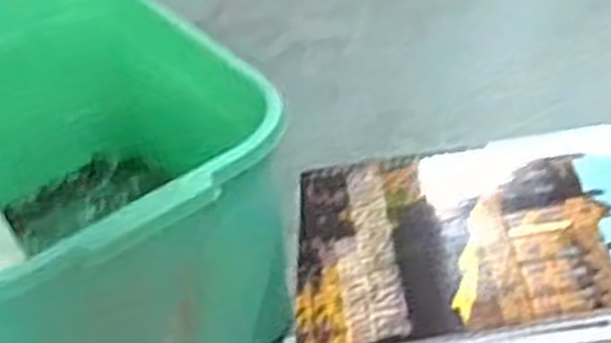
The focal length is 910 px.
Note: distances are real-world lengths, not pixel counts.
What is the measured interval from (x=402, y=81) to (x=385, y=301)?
0.482 metres

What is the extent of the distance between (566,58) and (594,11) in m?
0.106

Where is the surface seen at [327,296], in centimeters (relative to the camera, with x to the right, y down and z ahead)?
(1.2, 6.6, 47.5)

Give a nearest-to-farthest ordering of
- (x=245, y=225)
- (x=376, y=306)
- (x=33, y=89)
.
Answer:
(x=376, y=306) → (x=245, y=225) → (x=33, y=89)

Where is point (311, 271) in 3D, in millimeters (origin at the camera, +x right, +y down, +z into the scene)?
(4, 55, 497)

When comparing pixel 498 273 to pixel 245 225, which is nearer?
pixel 498 273

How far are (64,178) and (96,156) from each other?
0.035m

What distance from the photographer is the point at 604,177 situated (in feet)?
1.700

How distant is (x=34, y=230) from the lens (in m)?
0.798

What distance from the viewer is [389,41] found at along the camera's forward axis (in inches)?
37.84

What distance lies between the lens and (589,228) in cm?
48.4

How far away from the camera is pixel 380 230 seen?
0.508 meters

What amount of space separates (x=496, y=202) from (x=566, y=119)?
1.204 ft

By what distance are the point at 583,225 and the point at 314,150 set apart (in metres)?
0.370

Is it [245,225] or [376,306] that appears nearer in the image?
[376,306]

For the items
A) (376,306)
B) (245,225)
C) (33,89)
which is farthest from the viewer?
(33,89)

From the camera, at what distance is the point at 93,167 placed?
83.6cm

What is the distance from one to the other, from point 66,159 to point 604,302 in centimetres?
53.4

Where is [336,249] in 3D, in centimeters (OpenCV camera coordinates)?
(1.8, 4.4, 50.3)

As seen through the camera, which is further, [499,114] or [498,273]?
[499,114]

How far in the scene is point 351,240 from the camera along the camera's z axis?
50.8cm

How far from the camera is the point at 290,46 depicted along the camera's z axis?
3.289 ft

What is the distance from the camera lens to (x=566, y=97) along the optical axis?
874mm
